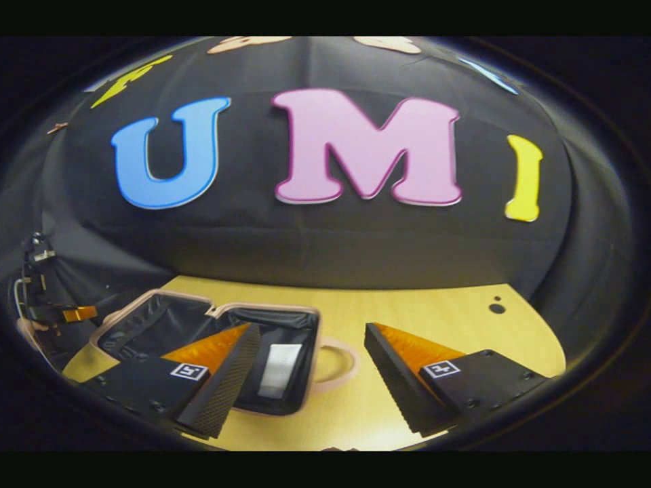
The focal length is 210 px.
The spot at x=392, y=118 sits 28.2 cm from the camera.
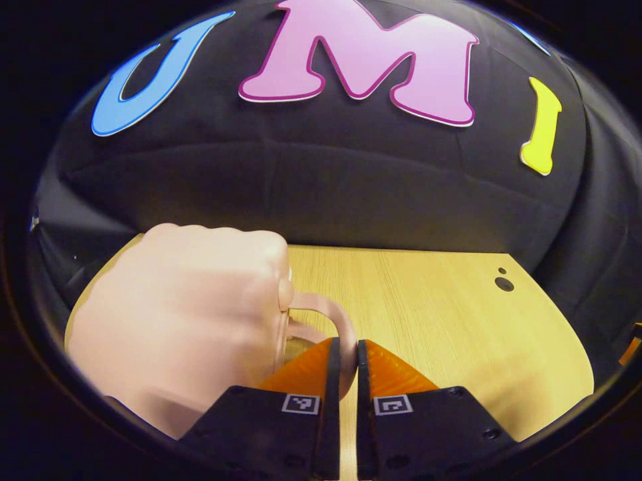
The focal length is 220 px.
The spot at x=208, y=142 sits 27.9 cm from the camera.
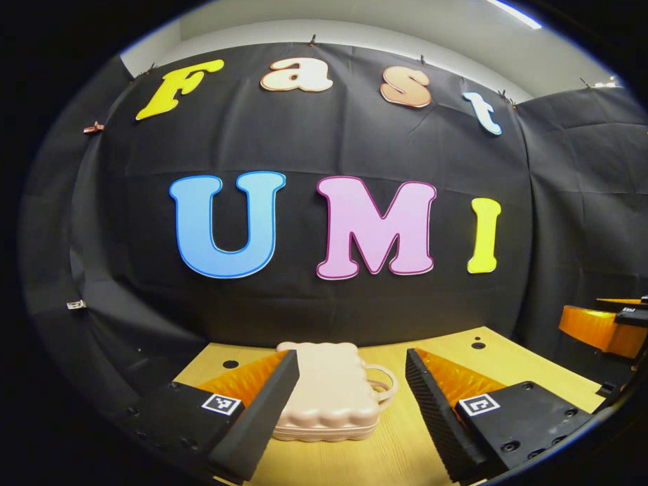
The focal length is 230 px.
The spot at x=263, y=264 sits 59.6 cm from the camera.
